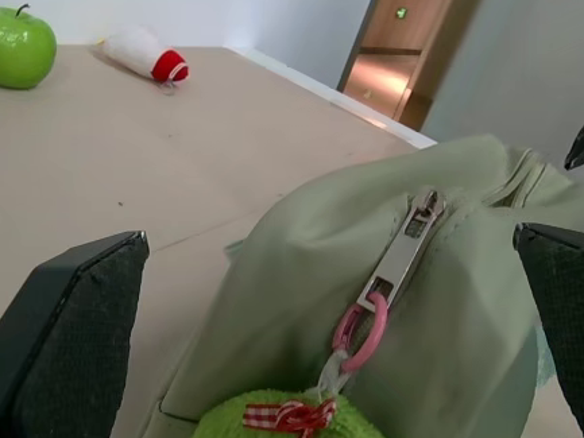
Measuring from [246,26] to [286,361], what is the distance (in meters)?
0.870

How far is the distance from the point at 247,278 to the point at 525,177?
0.351 feet

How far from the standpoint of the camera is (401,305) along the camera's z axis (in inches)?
5.99

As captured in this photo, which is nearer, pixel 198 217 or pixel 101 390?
pixel 101 390

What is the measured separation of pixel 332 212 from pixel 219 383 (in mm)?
60

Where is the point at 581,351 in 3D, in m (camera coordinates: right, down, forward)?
(0.045, 0.020, 0.081)

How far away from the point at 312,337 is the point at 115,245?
2.99 inches

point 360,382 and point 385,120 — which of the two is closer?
point 360,382

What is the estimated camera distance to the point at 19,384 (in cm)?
5.8

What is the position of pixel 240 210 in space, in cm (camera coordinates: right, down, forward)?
(-4.3, -0.7, 44.5)

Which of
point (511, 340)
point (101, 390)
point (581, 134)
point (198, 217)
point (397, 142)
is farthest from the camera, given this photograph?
point (397, 142)

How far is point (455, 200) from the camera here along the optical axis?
0.532 feet

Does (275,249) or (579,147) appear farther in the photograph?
(579,147)

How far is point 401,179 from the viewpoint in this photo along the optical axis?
173 mm

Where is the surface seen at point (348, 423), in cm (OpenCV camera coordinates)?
(1.4, 5.2, 13.4)

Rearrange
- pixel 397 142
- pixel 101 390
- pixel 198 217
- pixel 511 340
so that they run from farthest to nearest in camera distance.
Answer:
pixel 397 142, pixel 198 217, pixel 511 340, pixel 101 390

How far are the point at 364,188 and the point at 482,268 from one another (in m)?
0.043

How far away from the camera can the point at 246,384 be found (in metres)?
0.155

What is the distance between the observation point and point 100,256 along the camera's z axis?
0.279ft

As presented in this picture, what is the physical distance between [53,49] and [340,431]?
1.619 feet

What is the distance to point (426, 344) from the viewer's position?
0.482 ft

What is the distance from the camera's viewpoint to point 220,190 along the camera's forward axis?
46.4cm

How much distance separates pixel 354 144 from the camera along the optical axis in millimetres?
706
